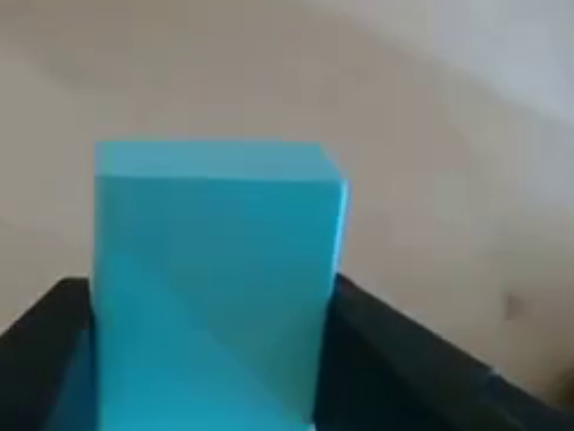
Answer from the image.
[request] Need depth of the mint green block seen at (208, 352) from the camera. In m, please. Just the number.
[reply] 0.095
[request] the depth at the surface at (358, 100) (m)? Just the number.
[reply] 0.236
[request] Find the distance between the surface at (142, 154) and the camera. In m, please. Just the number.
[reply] 0.095
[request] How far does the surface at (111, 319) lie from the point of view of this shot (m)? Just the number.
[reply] 0.091
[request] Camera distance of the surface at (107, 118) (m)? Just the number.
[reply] 0.220
